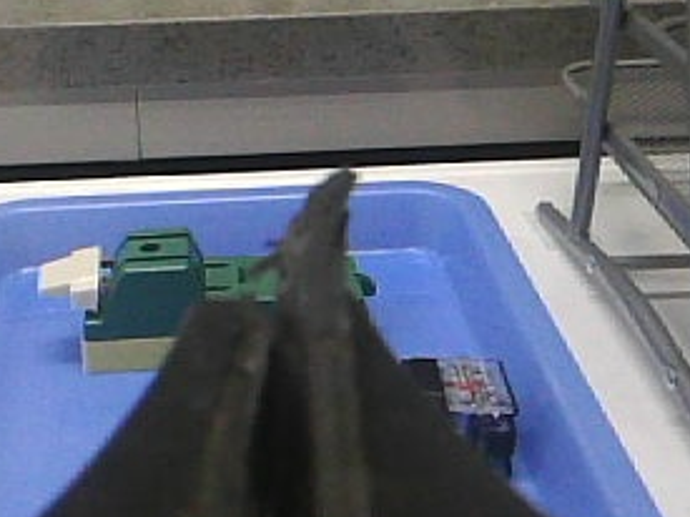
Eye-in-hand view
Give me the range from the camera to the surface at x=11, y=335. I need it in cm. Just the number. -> 55.6
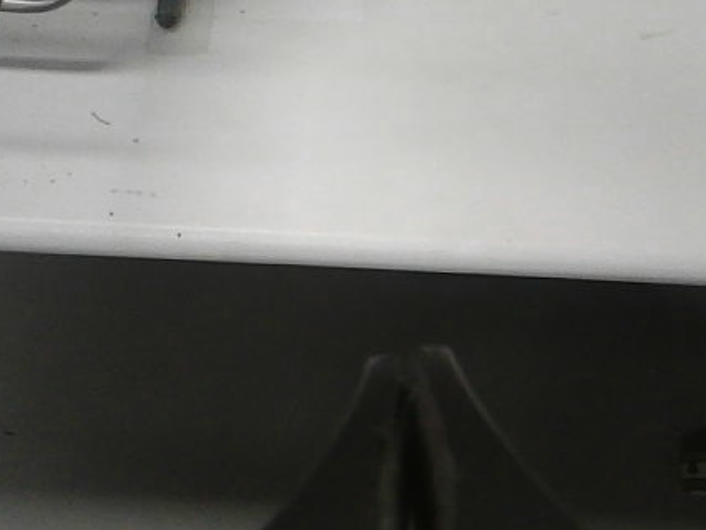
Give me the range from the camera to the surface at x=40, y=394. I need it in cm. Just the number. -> 110.8
